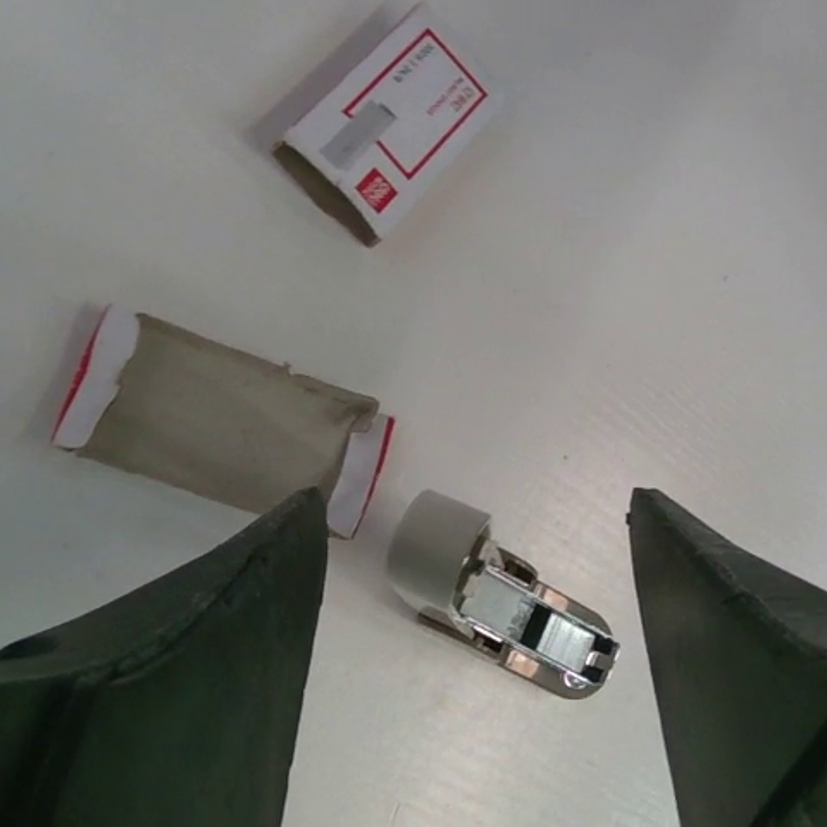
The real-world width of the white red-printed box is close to 0.037 m.
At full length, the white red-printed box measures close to 0.066 m.
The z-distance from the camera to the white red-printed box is 0.212 m.
